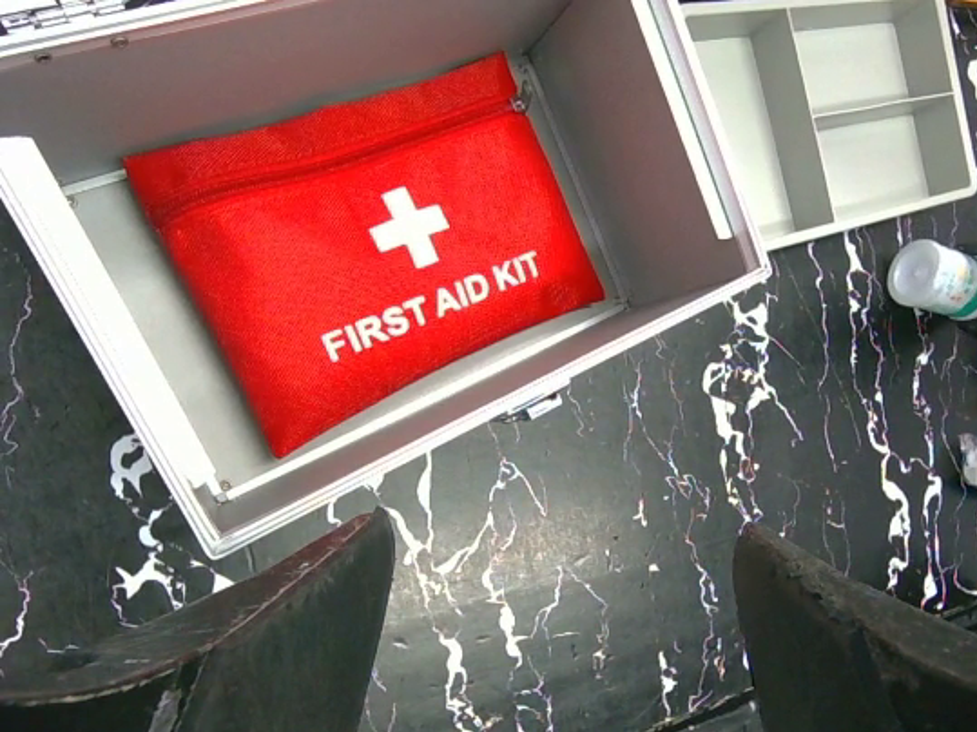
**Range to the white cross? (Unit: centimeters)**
32.3 cm

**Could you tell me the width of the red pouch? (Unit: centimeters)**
12.6 cm

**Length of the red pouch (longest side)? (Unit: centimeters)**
17.9 cm

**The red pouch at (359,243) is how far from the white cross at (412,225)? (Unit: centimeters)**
2.6 cm

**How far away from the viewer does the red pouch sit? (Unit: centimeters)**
31.4 cm

